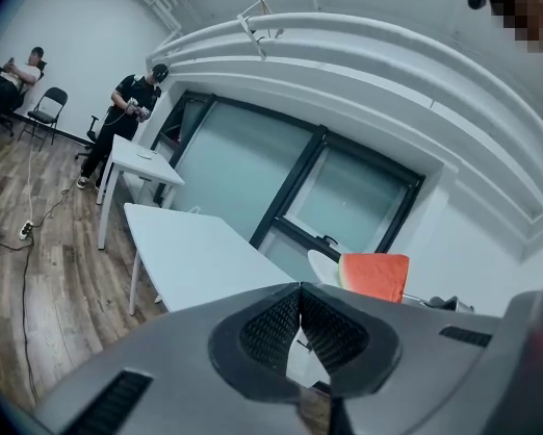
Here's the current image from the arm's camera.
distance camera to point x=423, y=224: 0.62 metres
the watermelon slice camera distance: 0.14 metres
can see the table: True
